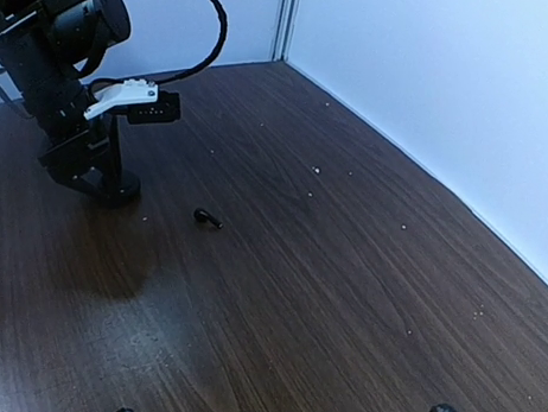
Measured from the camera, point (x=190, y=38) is 73.5cm away.
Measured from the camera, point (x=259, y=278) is 38.4cm away.
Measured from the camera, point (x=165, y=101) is 37.0cm away.
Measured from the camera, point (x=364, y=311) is 37.3cm away.
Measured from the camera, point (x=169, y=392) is 28.2cm away.
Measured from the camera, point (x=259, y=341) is 33.2cm away.
